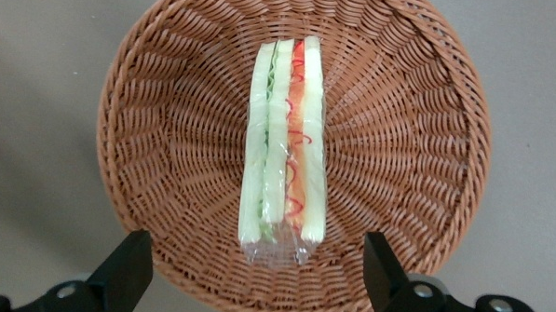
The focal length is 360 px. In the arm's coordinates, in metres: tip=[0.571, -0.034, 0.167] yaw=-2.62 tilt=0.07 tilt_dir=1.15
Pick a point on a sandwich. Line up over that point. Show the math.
Sandwich: pixel (282, 144)
Going straight down, the gripper lands at: (270, 195)
Offset right in the picture ≈ 0.005 m
Offset up in the picture ≈ 0.023 m
Picture right, in the arm's axes = (cos(yaw), sin(yaw)) = (cos(-2.62), sin(-2.62)) = (-0.867, -0.498)
Picture up, in the arm's axes = (-sin(yaw), cos(yaw)) = (0.498, -0.867)
Move = offset right × picture right + offset up × picture up = 0.005 × (-0.867, -0.498) + 0.023 × (0.498, -0.867) = (0.007, -0.022) m
New position = tip + move = (0.571, -0.034) + (0.007, -0.022) = (0.578, -0.056) m
Length of the move = √(0.007² + (-0.022)²) = 0.023 m
Lined up before moving (within 0.02 m)? 0.023 ≥ 0.02, so no
